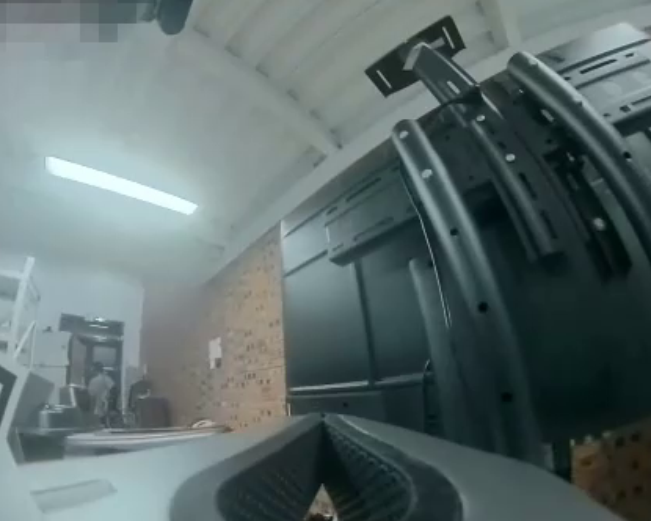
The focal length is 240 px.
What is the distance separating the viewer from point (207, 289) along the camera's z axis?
269.0 centimetres

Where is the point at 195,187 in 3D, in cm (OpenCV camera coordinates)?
(-120.0, -71.2, 206.0)

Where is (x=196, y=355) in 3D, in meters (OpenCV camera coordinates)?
(-1.588, 1.117, 2.526)

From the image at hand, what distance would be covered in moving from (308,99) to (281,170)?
669mm

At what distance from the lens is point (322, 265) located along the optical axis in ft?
1.938

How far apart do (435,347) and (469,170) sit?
0.260 m

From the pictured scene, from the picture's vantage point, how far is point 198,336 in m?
2.596

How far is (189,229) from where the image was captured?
8.009 ft

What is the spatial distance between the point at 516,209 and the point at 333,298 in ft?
1.273

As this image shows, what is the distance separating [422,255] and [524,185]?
0.187 meters

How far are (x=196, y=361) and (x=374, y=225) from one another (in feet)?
9.704

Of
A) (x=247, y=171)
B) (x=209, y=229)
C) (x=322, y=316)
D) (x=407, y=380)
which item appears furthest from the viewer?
(x=209, y=229)

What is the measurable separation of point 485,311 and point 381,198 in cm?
25.7

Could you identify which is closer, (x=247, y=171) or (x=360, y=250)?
(x=360, y=250)

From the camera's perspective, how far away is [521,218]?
24.1 centimetres

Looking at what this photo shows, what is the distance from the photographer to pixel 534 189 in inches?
9.11

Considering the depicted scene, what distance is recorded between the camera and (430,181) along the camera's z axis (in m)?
0.293

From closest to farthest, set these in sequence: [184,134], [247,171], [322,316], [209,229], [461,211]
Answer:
[461,211] < [322,316] < [184,134] < [247,171] < [209,229]

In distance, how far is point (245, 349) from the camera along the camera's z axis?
1.902m

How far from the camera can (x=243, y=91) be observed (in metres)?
1.302

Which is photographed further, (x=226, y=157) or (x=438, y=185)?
(x=226, y=157)

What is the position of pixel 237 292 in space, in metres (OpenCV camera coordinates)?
(-0.855, 0.297, 2.208)
